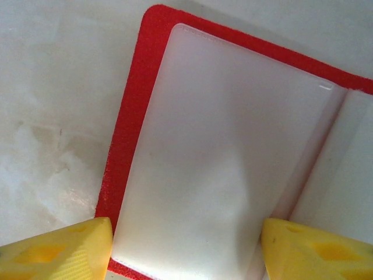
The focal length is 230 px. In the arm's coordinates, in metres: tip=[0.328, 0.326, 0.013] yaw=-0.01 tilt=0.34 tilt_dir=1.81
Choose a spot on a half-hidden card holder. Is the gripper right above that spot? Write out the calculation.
Half-hidden card holder: pixel (221, 146)
Spot straight below the gripper: (188, 229)
Offset right in the picture ≈ 0.013 m
Offset up in the picture ≈ 0.035 m
Picture right, in the arm's axes = (cos(yaw), sin(yaw)) = (cos(-0.01), sin(-0.01)) = (1.000, -0.010)
Picture up, in the arm's axes = (-sin(yaw), cos(yaw)) = (0.010, 1.000)
Move = offset right * picture right + offset up * picture up = 0.013 * (1.000, -0.010) + 0.035 * (0.010, 1.000) = (0.013, 0.035) m
New position = tip + move = (0.328, 0.326) + (0.013, 0.035) = (0.341, 0.361) m
Length of the move = sqrt(0.013^2 + 0.035^2) = 0.037 m
Lined up (within 0.02 m)? 0.037 >= 0.02, so no
